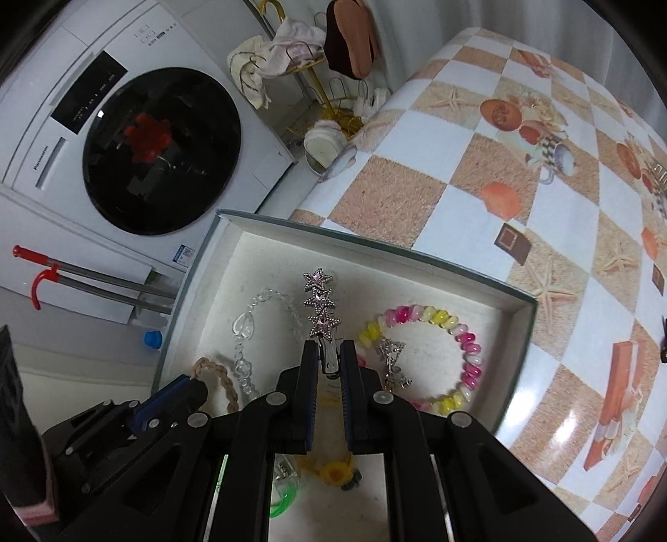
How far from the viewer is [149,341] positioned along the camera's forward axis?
67.0 centimetres

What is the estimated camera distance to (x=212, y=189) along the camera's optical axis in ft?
2.376

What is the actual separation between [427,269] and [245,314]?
127 mm

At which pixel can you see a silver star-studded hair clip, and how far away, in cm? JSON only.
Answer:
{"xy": [319, 304], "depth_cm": 15.2}

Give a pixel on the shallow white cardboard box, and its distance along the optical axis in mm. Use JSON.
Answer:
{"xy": [431, 286], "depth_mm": 140}

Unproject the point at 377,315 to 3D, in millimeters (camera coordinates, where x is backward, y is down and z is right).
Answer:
(-147, 18, 30)

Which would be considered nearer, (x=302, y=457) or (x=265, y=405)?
(x=265, y=405)

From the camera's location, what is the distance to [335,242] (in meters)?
0.146

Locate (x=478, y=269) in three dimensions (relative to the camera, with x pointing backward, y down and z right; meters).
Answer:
(-0.138, -0.009, 0.093)

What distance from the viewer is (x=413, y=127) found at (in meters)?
0.179

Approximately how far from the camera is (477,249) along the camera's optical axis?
141 mm

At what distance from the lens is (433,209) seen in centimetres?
15.7

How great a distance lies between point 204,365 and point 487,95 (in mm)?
347

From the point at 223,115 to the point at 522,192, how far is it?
0.780m

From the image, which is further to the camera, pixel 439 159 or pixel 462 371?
pixel 439 159

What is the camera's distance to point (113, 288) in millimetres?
467

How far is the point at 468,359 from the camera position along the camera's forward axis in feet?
0.404

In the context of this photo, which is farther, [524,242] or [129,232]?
[129,232]

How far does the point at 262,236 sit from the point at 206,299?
6.8 centimetres
